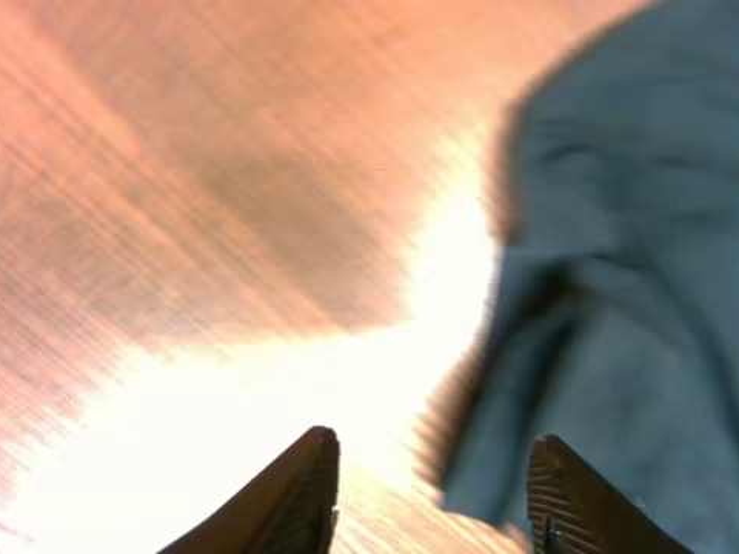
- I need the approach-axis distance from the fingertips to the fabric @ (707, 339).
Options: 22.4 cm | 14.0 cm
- 14.0 cm
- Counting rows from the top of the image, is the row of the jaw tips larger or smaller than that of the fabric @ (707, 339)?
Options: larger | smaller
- larger
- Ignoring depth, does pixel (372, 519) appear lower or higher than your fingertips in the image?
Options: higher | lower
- lower
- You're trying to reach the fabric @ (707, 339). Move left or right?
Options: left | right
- right
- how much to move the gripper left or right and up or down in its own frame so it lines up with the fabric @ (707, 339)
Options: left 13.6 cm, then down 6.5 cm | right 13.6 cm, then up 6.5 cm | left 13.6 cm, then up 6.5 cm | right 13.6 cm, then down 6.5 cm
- right 13.6 cm, then down 6.5 cm
